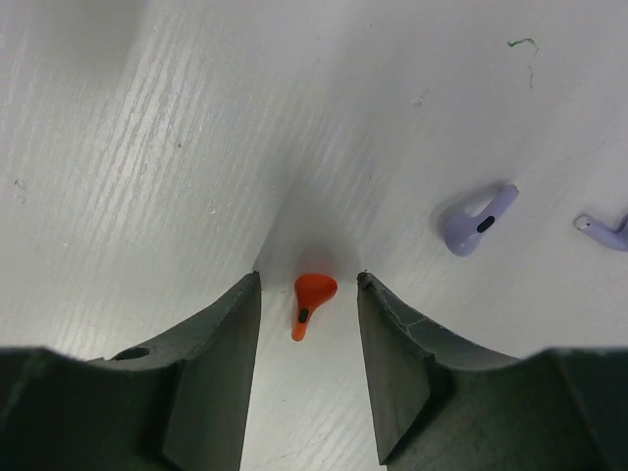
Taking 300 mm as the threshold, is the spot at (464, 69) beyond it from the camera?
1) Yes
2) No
2)
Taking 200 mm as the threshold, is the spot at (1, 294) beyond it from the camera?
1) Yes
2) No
2)
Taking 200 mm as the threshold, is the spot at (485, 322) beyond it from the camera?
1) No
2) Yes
1)
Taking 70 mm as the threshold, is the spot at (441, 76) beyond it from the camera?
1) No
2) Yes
2)
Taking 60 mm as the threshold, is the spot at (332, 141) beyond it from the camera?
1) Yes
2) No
1)
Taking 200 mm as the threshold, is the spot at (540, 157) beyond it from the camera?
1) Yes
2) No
2)
